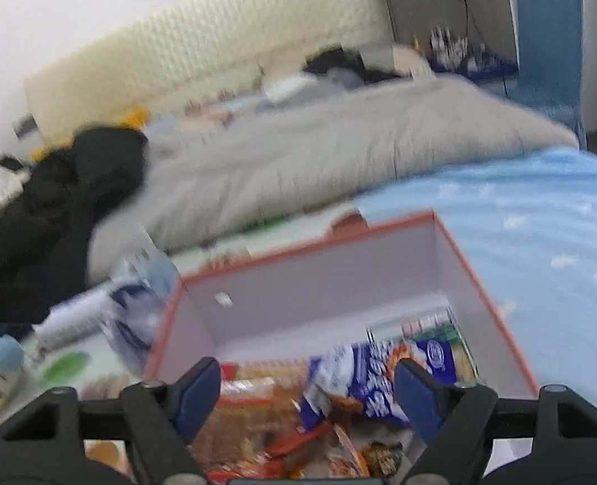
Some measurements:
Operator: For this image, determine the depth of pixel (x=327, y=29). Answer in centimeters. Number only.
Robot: 170.0
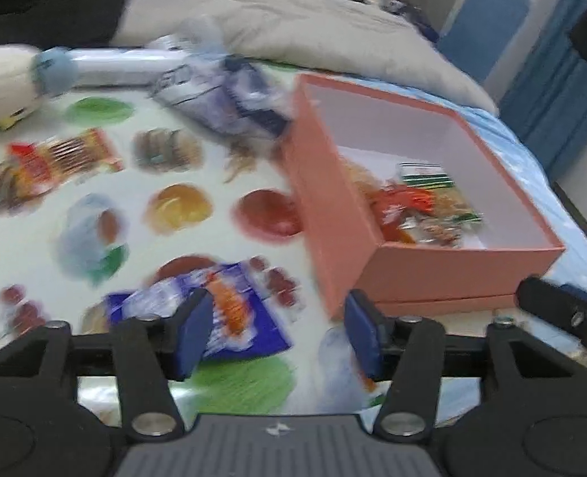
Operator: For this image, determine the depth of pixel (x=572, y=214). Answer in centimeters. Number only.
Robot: 209.8
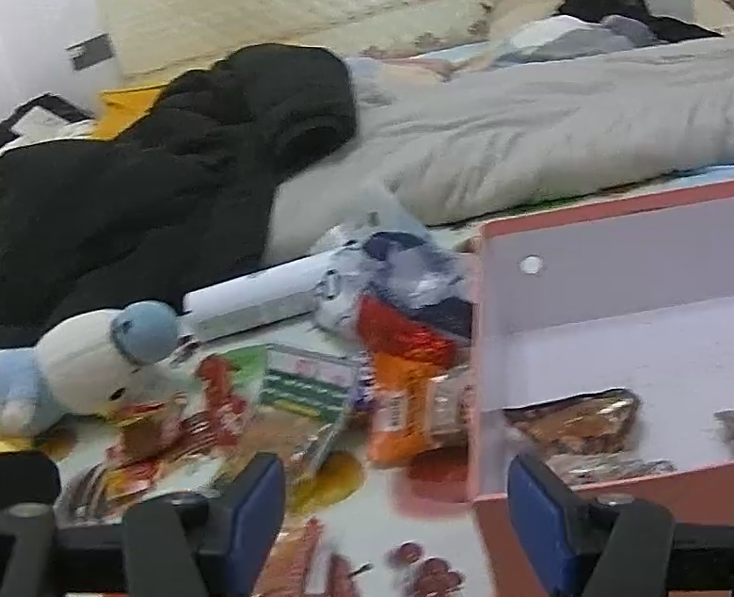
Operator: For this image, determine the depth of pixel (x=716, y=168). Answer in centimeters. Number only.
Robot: 80.2
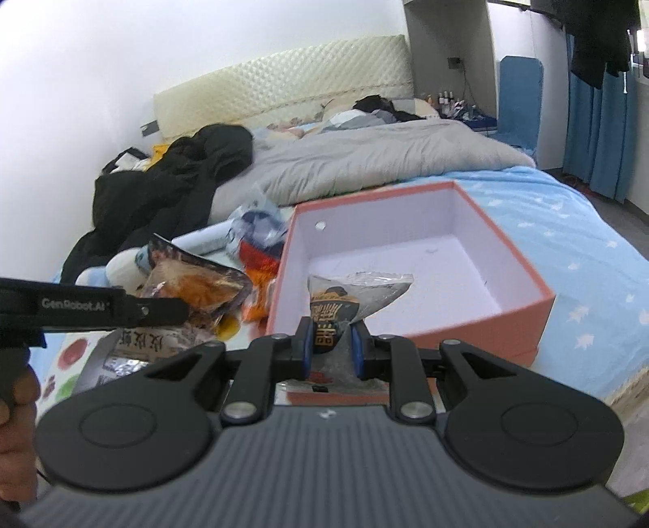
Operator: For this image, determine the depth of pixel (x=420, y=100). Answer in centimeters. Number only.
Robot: 154.3
